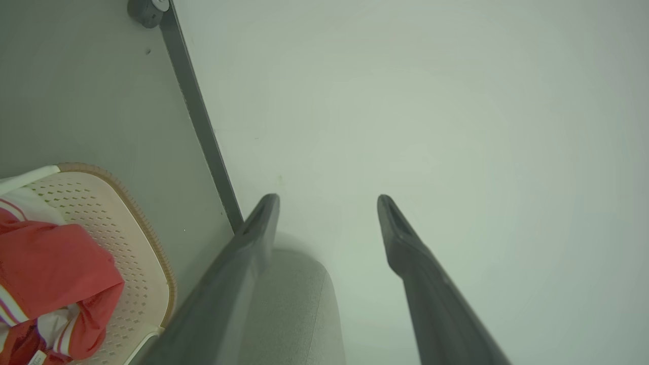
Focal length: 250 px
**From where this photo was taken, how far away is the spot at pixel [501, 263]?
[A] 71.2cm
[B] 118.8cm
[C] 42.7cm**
A

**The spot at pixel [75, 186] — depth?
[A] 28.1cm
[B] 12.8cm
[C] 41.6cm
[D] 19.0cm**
A

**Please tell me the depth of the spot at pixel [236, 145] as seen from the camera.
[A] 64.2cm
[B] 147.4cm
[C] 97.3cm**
A

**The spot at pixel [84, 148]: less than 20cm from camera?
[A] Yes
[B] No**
B

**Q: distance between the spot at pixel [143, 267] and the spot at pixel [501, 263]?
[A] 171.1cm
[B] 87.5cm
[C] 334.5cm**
B

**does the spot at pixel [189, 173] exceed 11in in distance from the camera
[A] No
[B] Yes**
B

